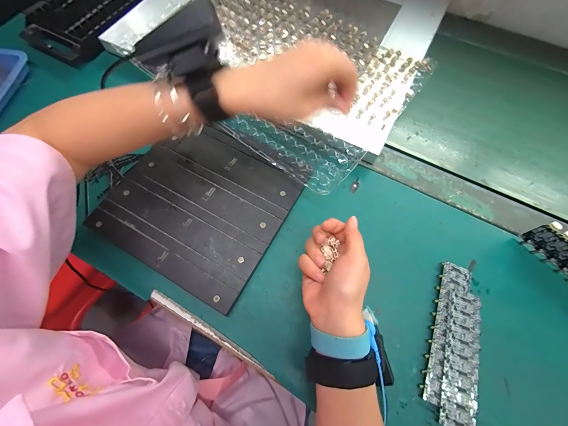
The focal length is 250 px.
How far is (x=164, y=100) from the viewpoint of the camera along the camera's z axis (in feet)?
0.733

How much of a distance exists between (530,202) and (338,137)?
281 millimetres

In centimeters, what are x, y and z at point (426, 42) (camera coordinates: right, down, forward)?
(25.1, -30.0, 44.4)

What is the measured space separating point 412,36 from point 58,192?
1.861 ft

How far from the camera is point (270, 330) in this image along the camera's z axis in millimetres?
302

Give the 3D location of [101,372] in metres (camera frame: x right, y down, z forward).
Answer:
(-0.165, 0.144, 0.228)

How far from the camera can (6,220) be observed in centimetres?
17.9

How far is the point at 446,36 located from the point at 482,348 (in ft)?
1.731

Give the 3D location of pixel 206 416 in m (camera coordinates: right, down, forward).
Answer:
(-0.089, 0.232, 0.288)

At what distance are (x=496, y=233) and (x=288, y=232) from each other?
0.279m

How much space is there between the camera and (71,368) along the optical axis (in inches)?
8.00

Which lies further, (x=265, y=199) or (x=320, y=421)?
(x=265, y=199)

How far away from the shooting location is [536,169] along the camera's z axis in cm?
37.0

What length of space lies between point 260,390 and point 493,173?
19.15 inches

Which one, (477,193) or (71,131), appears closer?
(71,131)

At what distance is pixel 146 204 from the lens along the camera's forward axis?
346mm

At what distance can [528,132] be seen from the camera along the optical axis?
40.5 centimetres

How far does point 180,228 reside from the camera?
330 millimetres

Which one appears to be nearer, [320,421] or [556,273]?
[320,421]

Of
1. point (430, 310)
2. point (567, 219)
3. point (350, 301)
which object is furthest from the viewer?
point (567, 219)

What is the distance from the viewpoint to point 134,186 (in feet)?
1.160

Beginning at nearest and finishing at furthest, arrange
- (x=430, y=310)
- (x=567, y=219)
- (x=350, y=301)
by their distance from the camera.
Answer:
(x=350, y=301) → (x=430, y=310) → (x=567, y=219)

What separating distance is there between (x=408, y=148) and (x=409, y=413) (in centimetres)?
33.9
